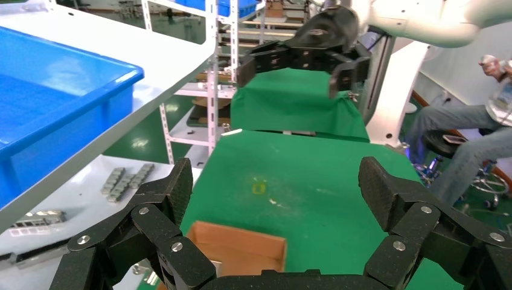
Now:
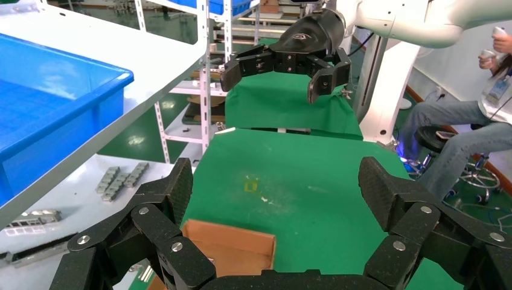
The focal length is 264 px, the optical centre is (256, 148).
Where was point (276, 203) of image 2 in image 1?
[285, 206]
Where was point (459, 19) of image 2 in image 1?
[475, 17]
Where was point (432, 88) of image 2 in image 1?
[438, 92]
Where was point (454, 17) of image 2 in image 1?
[470, 16]
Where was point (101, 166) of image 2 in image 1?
[106, 167]
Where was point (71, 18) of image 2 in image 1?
[79, 17]
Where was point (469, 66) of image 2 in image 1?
[475, 70]
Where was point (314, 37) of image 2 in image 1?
[331, 32]
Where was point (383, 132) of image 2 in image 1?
[389, 136]
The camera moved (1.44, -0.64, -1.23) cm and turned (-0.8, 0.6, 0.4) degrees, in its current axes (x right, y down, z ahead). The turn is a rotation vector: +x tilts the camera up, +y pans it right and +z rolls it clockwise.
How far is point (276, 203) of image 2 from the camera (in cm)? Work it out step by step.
Same point in image 1: (285, 206)
Lens distortion: small
Corrected for the turn = (285, 206) rotated by (0.8, -0.6, -0.4) degrees = (283, 202)
Disparity in x = 283 - 276 = 7 px, too small to triangulate
Estimated depth ≈ 65.2 cm
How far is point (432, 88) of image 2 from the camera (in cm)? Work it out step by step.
Same point in image 1: (438, 92)
Lens distortion: small
Corrected for the turn = (438, 92) rotated by (0.8, -0.6, -0.4) degrees = (434, 87)
Disparity in x = 434 - 432 = 2 px, too small to triangulate
Estimated depth ≈ 316.6 cm
